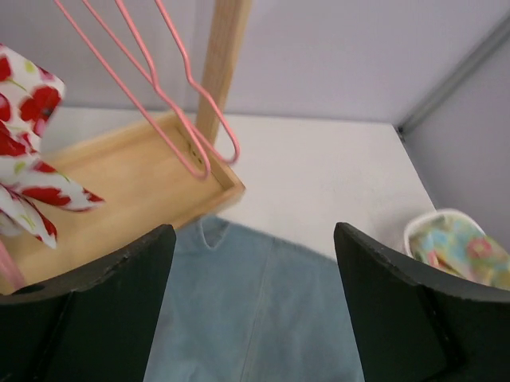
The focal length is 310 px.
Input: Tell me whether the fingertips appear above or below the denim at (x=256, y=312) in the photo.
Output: Above
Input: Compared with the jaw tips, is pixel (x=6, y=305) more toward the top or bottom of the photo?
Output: Bottom
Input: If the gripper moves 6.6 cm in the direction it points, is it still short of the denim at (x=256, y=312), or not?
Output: Yes
